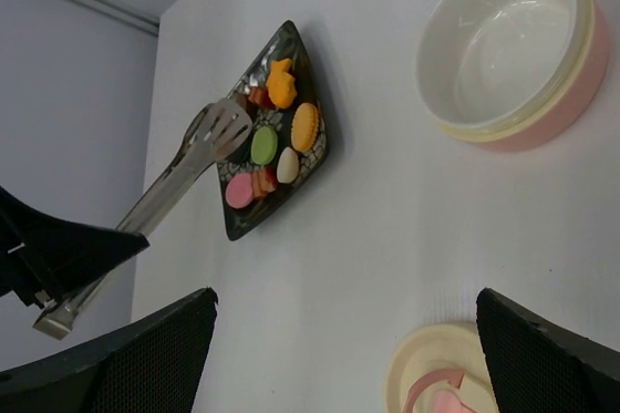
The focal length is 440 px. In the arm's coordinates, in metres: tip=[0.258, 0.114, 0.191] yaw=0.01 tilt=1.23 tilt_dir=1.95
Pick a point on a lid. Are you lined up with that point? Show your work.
Lid: at (441, 408)
Going straight down, the gripper lands at: (545, 307)
Gap right in the image ≈ -0.071 m
Gap up in the image ≈ -0.068 m
Image right, in the arm's axes = (cos(yaw), sin(yaw)) = (cos(0.01), sin(0.01)) = (1.000, 0.010)
Image up, in the arm's axes = (-sin(yaw), cos(yaw)) = (-0.010, 1.000)
Move = gap right × image right + gap up × image up = -0.071 × (1.000, 0.010) + (-0.068) × (-0.010, 1.000) = (-0.070, -0.069) m
Goal = tip + move = (0.258, 0.114) + (-0.070, -0.069) = (0.188, 0.045) m
Distance to move = √((-0.070)² + (-0.069)²) = 0.098 m
Lined up (within 0.02 m)? 0.098 ≥ 0.02, so no
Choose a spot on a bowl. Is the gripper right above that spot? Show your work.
Bowl: at (513, 53)
Going straight down, the gripper lands at: (545, 307)
Gap right in the image ≈ 0.001 m
Gap up in the image ≈ 0.171 m
Image right, in the arm's axes = (cos(yaw), sin(yaw)) = (cos(0.01), sin(0.01)) = (1.000, 0.010)
Image up, in the arm's axes = (-sin(yaw), cos(yaw)) = (-0.010, 1.000)
Move = gap right × image right + gap up × image up = 0.001 × (1.000, 0.010) + 0.171 × (-0.010, 1.000) = (-0.001, 0.171) m
Goal = tip + move = (0.258, 0.114) + (-0.001, 0.171) = (0.257, 0.285) m
Distance to move = √((-0.001)² + 0.171²) = 0.171 m
Lined up (within 0.02 m)? 0.171 ≥ 0.02, so no
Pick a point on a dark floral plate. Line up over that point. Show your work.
Dark floral plate: at (286, 43)
Going straight down, the gripper lands at: (545, 307)
Gap right in the image ≈ -0.240 m
Gap up in the image ≈ 0.287 m
Image right, in the arm's axes = (cos(yaw), sin(yaw)) = (cos(0.01), sin(0.01)) = (1.000, 0.010)
Image up, in the arm's axes = (-sin(yaw), cos(yaw)) = (-0.010, 1.000)
Move = gap right × image right + gap up × image up = -0.240 × (1.000, 0.010) + 0.287 × (-0.010, 1.000) = (-0.243, 0.285) m
Goal = tip + move = (0.258, 0.114) + (-0.243, 0.285) = (0.015, 0.399) m
Distance to move = √((-0.243)² + 0.285²) = 0.375 m
Lined up already (within 0.02 m)? 0.375 ≥ 0.02, so no
